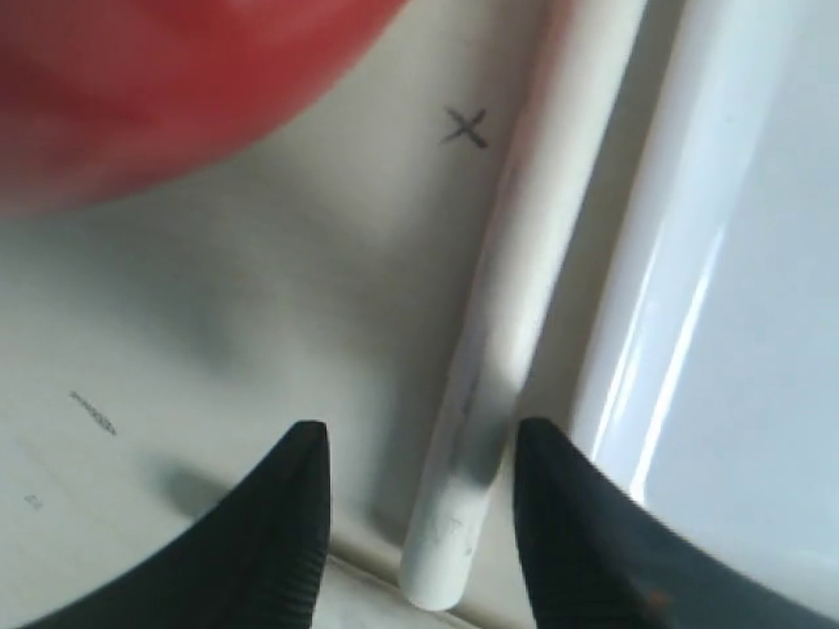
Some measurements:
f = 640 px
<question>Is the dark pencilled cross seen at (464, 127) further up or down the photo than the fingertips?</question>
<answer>up</answer>
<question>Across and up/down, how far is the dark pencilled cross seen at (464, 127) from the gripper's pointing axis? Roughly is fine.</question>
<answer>1 cm right, 6 cm up</answer>
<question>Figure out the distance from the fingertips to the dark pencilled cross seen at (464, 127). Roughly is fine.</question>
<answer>about 6 cm</answer>
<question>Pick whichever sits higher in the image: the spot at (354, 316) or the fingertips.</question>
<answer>the spot at (354, 316)</answer>
